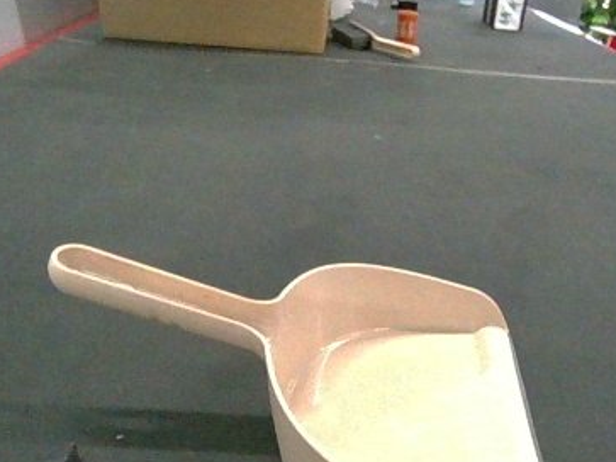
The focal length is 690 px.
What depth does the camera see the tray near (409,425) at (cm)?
Roughly 40.9 cm
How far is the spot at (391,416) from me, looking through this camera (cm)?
Roughly 41.5 cm
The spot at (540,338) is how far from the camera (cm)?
Roughly 51.3 cm
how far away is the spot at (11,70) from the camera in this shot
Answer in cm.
Roughly 120.2 cm
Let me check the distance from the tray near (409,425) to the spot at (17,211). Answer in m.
Roughly 0.464 m
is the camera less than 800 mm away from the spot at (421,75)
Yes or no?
No
